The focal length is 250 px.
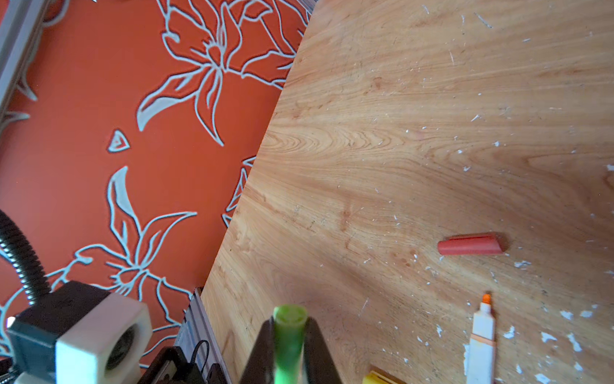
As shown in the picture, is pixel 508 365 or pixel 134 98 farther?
pixel 134 98

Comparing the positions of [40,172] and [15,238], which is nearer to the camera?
[15,238]

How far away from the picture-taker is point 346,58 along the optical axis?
1.389 ft

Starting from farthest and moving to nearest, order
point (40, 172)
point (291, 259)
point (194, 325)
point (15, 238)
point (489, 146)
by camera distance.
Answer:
point (194, 325) > point (40, 172) > point (291, 259) > point (489, 146) > point (15, 238)

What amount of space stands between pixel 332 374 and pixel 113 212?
563 mm

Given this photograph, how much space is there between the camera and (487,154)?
0.726 ft

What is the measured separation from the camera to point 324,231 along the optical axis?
333 mm

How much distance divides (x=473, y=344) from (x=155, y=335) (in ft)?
2.121

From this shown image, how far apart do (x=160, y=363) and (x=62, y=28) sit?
20.63 inches

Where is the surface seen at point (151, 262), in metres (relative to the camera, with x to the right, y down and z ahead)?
(-0.347, 0.146, 0.526)

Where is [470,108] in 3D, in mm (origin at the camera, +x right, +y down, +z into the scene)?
(153, -74, 245)

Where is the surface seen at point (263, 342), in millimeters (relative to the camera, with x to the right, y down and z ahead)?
(-14, 45, 78)

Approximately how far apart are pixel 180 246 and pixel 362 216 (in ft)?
1.490

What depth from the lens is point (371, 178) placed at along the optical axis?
1.000ft

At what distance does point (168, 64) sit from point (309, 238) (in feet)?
1.426

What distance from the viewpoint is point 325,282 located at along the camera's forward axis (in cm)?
30.4

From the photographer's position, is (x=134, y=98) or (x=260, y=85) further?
(x=260, y=85)

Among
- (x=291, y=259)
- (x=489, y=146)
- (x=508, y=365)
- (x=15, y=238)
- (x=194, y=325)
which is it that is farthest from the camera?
(x=194, y=325)

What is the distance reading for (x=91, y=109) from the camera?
422 millimetres

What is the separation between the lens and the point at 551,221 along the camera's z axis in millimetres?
180

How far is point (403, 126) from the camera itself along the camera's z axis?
0.961ft

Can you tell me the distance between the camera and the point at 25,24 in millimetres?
342

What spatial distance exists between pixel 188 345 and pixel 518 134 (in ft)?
2.098
